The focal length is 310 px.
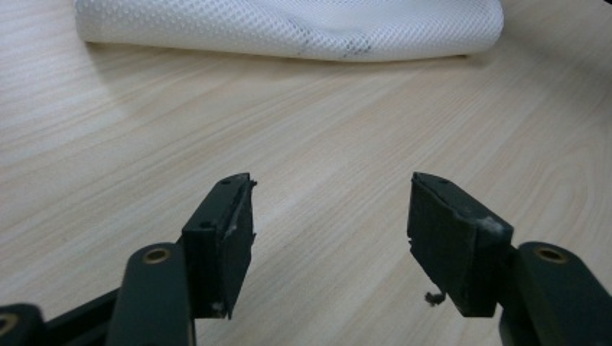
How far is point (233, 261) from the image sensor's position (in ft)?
0.253

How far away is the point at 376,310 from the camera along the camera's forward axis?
144 millimetres

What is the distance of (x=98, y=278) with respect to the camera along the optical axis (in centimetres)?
13.1

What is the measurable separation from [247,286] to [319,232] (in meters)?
0.044

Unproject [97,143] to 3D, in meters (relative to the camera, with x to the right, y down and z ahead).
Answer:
(-0.112, -0.016, 0.167)

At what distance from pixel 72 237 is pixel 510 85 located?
33.2 centimetres

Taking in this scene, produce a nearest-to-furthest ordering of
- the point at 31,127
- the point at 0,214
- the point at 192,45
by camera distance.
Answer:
the point at 0,214, the point at 31,127, the point at 192,45

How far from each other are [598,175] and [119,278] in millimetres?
308

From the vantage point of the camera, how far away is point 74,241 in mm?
138

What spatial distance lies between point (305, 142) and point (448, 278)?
12.9 cm

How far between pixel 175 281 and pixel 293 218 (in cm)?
10.5

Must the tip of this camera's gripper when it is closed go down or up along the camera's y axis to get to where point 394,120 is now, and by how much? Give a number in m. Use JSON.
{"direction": "up", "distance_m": 0.045}

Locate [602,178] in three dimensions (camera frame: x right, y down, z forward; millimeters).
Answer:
(213, 3, 223)

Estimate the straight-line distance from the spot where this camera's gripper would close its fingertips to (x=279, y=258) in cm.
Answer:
5.4

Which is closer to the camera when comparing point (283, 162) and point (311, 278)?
point (311, 278)

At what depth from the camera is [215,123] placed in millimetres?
190

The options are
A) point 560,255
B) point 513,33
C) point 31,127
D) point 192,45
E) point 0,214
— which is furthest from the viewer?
point 513,33

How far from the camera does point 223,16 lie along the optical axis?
0.670ft

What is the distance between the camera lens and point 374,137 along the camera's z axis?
207 mm

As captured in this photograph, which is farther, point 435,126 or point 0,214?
point 435,126

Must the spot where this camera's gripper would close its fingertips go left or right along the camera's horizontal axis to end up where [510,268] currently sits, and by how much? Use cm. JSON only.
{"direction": "right", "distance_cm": 3.6}

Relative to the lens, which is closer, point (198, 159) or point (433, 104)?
point (198, 159)

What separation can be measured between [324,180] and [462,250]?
11.1 cm

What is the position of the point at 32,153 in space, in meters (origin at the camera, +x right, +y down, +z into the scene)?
(-0.138, -0.010, 0.157)

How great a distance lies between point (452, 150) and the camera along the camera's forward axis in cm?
21.3

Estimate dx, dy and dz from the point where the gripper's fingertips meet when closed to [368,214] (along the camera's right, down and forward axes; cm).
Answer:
(2.5, 1.5, 5.9)

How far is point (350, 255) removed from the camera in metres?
0.157
